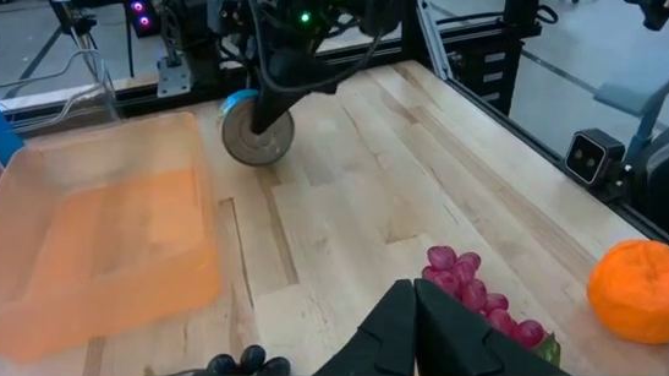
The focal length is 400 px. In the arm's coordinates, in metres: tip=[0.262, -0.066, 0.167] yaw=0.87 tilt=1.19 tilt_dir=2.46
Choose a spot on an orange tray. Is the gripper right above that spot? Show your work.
Orange tray: at (100, 256)
Where the gripper would land: below the picture
Gap right in the picture ~ -0.299 m
Gap up in the picture ~ 0.202 m
Picture right, in the arm's axes = (cos(yaw), sin(yaw)) = (cos(0.87), sin(0.87)) = (0.645, 0.764)
Picture up, in the arm's axes = (-sin(yaw), cos(yaw)) = (-0.764, 0.645)
Move = gap right * picture right + gap up * picture up = -0.299 * (0.645, 0.764) + 0.202 * (-0.764, 0.645) = (-0.347, -0.098) m
Goal = tip + move = (0.262, -0.066) + (-0.347, -0.098) = (-0.085, -0.164) m
Length of the move = sqrt((-0.347)**2 + (-0.098)**2) = 0.361 m
Lined up (within 0.02 m)? 0.361 >= 0.02, so no
